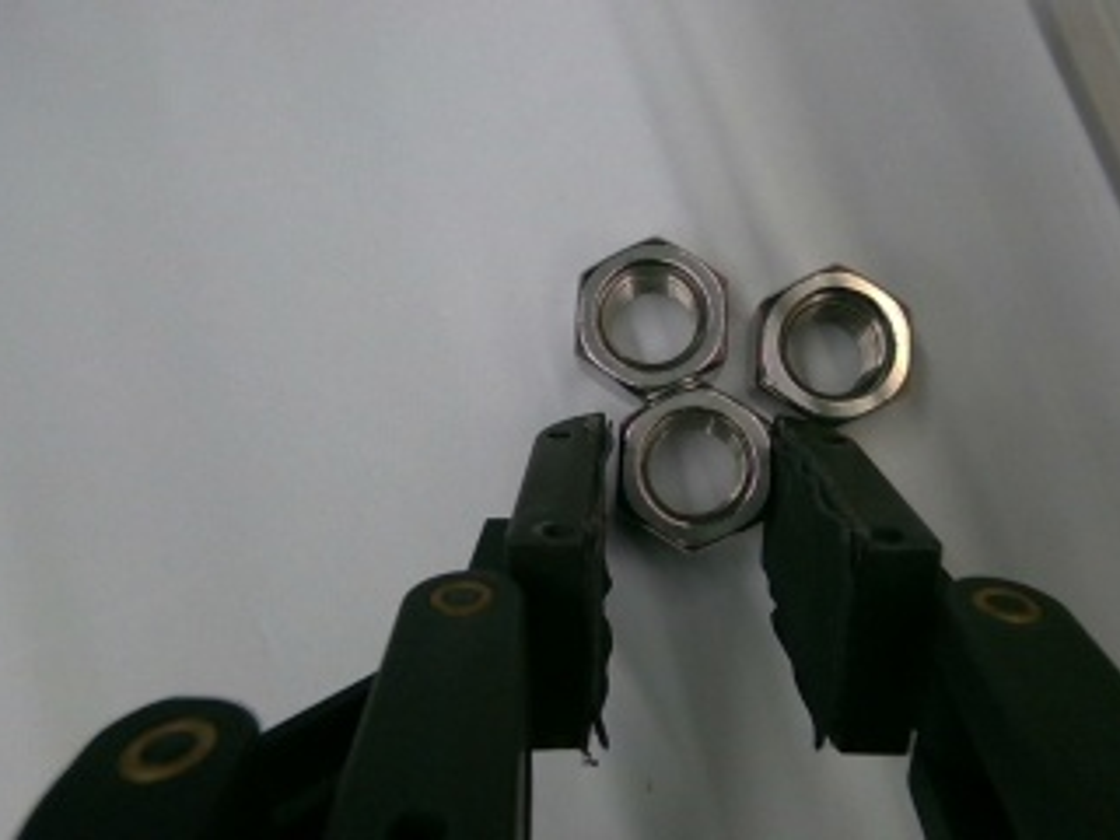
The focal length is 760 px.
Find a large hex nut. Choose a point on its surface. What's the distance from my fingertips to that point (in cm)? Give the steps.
Where the fingertips would meet: at (671, 464), depth: about 11.2 cm
Large hex nut: at (652, 271), depth: about 11.4 cm
Forward = object depth - fingertip depth = 11.4 - 11.2 = 0.2 cm
Right of the fingertips: about -0.3 cm
Down from the fingertips: about -2.9 cm
Straight-line distance = sqrt(forward^2 + right^2 + down^2) = sqrt(0.2^2 + (-0.3)^2 + (-2.9)^2) = 2.9 cm
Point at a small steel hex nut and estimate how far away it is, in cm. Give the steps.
Location: (698, 411)
Opposite edges: (694, 390), (694, 547)
Size in the image = 547 - 390 = 157 px
Physical size: about 2.0 cm
Depth = focal length * physical size / size in the image = 760 * 2.0 / 157 = 9.7 cm
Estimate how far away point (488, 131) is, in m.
0.12
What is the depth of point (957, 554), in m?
0.11
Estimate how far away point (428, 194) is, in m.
0.12
